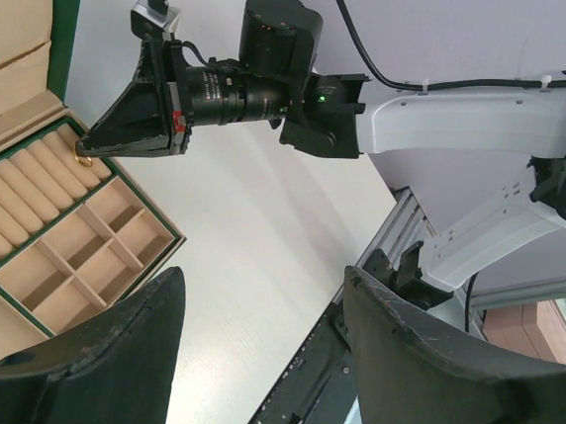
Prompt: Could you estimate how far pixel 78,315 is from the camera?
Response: Roughly 35.4 cm.

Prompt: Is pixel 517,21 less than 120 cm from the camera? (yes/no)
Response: Yes.

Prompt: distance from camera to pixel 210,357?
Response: Roughly 47.6 cm.

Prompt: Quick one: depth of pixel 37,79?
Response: Roughly 36.0 cm.

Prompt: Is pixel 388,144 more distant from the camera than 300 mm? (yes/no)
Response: Yes.

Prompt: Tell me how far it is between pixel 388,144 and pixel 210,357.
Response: Roughly 30.1 cm.

